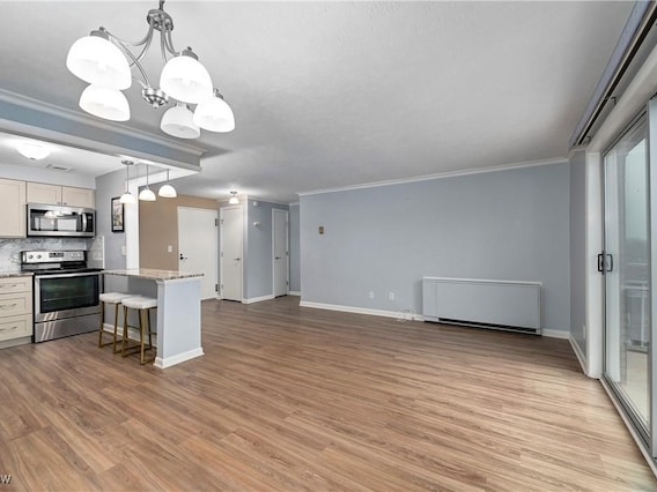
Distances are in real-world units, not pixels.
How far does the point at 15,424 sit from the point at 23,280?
2.64 meters

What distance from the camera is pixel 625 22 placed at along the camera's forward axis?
5.29 feet

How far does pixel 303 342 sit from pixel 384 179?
3018mm

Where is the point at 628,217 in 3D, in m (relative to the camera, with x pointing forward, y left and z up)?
(2.43, -2.27, 0.22)

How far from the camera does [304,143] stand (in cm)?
341

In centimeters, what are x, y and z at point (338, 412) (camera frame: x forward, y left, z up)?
(230, -7, -124)

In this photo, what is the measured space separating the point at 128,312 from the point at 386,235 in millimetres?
4149

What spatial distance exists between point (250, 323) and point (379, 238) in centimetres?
268

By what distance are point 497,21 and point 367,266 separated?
4397mm

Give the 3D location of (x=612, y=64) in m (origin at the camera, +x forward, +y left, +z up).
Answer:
(1.83, -1.61, 1.04)

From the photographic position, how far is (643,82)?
1694mm

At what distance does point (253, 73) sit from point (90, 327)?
4.50 metres

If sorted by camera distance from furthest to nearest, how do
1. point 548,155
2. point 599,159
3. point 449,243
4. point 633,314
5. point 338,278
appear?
point 338,278 > point 449,243 > point 548,155 > point 599,159 > point 633,314

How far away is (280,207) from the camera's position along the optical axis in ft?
25.4

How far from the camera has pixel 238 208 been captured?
22.8 ft

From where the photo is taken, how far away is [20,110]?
228cm

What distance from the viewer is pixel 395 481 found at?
5.38 feet

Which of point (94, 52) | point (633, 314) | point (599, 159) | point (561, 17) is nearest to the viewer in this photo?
point (94, 52)

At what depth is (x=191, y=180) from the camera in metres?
5.08

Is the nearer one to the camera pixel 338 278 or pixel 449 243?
pixel 449 243

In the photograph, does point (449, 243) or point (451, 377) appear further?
point (449, 243)

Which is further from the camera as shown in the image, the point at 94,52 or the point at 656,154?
the point at 656,154

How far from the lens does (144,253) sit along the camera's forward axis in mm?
5691
